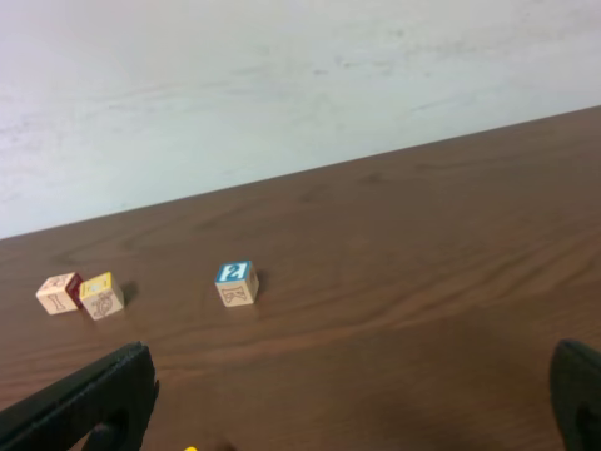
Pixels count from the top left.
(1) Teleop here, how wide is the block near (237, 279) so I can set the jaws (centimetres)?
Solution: 4.0 cm
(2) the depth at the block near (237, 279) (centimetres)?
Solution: 36.8 cm
